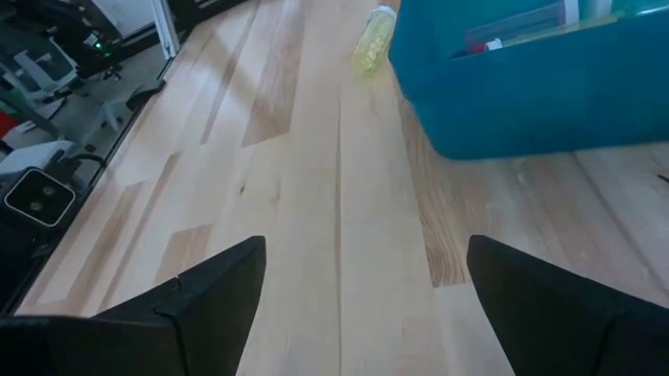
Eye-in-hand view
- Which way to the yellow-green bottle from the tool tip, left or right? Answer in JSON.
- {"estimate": "right"}
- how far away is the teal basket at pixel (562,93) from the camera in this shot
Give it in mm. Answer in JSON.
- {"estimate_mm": 139}
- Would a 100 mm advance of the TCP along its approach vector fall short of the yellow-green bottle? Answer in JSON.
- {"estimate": true}
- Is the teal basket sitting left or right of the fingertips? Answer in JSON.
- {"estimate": "right"}
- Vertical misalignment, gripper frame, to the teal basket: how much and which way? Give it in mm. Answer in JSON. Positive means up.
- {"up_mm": 44}
